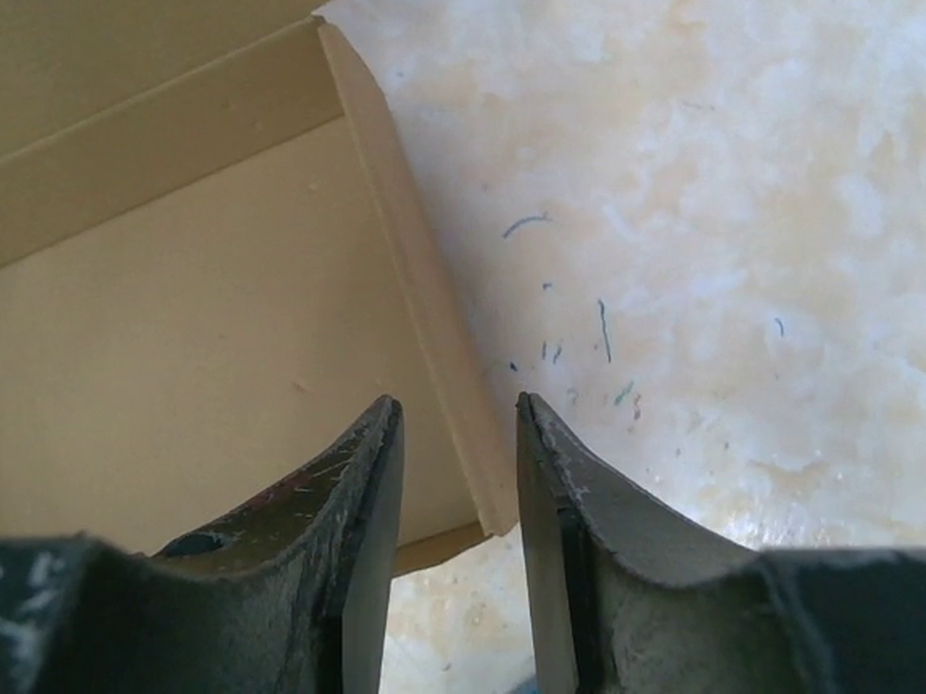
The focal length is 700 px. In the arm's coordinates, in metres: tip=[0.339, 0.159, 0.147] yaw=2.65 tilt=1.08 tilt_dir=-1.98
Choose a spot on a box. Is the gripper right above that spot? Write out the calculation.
Box: pixel (124, 282)
Going straight down, the gripper lands at: (519, 431)
Offset right in the image: about -0.175 m
Offset up in the image: about 0.066 m
Image right, in the arm's axes = (cos(yaw), sin(yaw)) = (cos(2.65), sin(2.65)) = (-0.882, 0.472)
Image up, in the arm's axes = (-sin(yaw), cos(yaw)) = (-0.472, -0.882)
Move = offset right * image right + offset up * image up = -0.175 * (-0.882, 0.472) + 0.066 * (-0.472, -0.882) = (0.123, -0.141) m
Target = tip + move = (0.339, 0.159) + (0.123, -0.141) = (0.462, 0.018) m
Distance to move = sqrt(0.123^2 + (-0.141)^2) = 0.187 m
Lined up (within 0.02 m)? 0.187 >= 0.02, so no
